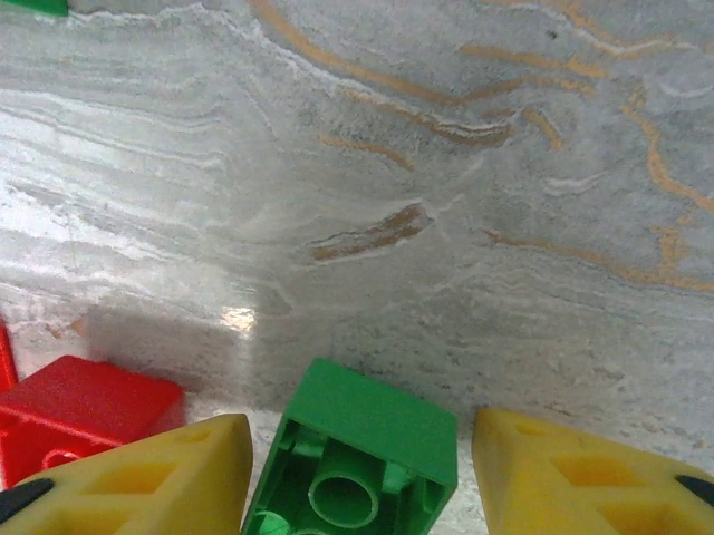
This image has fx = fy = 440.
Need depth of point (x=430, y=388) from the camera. About 3.7 inches.
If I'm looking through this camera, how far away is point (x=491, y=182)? About 3.0 inches.
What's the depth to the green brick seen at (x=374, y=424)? About 3.0 inches.
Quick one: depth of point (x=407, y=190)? About 3.2 inches.
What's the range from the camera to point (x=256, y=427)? About 4.2 inches.
